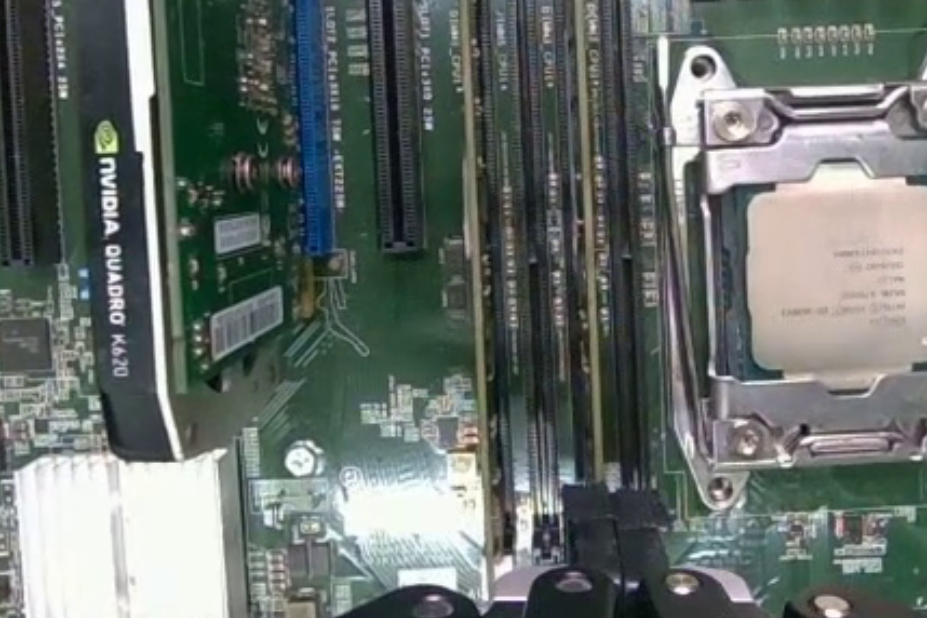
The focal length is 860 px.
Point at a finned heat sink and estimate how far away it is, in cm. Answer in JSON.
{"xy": [119, 541], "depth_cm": 18.1}
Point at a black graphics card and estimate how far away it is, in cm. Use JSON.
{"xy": [119, 143], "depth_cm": 12.0}
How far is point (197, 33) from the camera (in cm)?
12.9
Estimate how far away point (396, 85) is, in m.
0.180
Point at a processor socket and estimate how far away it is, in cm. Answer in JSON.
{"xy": [843, 281], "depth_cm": 18.4}
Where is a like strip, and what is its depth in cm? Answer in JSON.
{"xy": [480, 210], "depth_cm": 18.4}
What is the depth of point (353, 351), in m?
0.191
